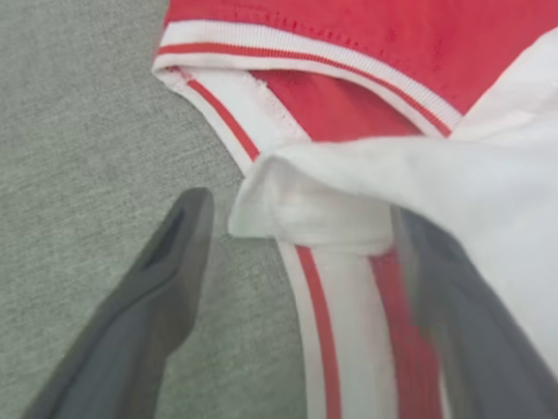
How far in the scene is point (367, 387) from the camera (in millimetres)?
120

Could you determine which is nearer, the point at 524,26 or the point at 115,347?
the point at 115,347

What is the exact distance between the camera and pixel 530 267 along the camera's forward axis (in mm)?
103

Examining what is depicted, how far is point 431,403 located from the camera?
0.114 meters

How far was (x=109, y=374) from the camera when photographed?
0.068 m

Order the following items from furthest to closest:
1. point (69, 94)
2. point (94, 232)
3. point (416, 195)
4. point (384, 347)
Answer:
point (69, 94), point (94, 232), point (384, 347), point (416, 195)

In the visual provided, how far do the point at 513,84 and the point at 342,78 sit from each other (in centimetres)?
5.4

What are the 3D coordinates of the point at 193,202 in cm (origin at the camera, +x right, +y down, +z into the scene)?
(-1.8, -0.2, 10.2)

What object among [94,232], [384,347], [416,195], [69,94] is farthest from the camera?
[69,94]

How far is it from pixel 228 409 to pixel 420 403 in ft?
0.153

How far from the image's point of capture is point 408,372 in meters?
0.119

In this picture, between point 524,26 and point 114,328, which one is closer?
point 114,328

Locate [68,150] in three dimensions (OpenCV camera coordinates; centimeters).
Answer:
(-6.9, -2.0, 16.2)

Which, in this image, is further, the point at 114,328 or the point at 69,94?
the point at 69,94

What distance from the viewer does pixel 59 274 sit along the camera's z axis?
0.470ft

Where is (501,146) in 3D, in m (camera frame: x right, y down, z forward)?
(0.059, -0.017, 0.120)

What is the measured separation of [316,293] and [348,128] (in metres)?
0.053

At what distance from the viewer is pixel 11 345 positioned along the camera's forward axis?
0.448 ft

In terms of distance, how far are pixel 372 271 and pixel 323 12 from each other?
99 millimetres

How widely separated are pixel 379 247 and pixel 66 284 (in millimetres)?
88

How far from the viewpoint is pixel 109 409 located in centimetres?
6.5

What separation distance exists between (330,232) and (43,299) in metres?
0.082

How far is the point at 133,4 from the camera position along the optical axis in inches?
7.53
